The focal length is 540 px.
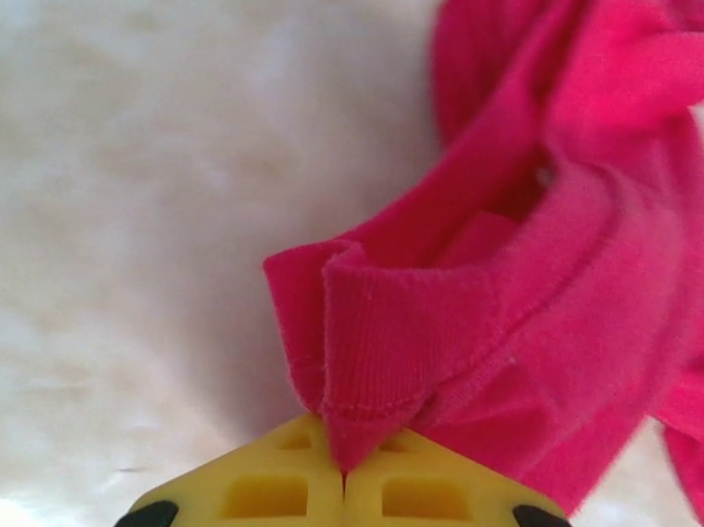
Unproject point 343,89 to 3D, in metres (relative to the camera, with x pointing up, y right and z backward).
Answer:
(0.073, -0.004, -0.225)

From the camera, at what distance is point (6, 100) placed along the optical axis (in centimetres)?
17.9

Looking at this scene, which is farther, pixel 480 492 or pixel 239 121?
pixel 239 121

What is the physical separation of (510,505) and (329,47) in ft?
0.66

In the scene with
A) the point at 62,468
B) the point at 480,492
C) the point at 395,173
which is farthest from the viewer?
the point at 395,173

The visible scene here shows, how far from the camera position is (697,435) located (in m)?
0.26

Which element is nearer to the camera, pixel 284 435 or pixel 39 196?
pixel 284 435

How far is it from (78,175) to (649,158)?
9.02 inches

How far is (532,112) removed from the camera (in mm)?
220

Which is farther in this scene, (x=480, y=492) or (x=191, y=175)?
(x=191, y=175)

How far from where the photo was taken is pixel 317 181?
0.22 m

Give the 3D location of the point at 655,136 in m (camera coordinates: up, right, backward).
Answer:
(0.057, 0.136, -0.241)

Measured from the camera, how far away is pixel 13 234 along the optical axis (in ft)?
0.58

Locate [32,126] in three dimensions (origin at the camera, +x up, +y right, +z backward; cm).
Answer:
(4.7, -11.1, -18.1)

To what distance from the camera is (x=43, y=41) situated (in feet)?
0.60

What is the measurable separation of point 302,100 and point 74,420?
146 millimetres

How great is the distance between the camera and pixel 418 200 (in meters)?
0.20

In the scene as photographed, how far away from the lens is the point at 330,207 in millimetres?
220

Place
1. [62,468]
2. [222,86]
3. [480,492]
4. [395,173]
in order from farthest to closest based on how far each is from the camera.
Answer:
[395,173], [222,86], [62,468], [480,492]

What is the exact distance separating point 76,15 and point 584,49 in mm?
197

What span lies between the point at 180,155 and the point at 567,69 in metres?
0.16

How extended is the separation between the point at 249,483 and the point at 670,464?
28.5 cm

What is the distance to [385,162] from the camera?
230 millimetres
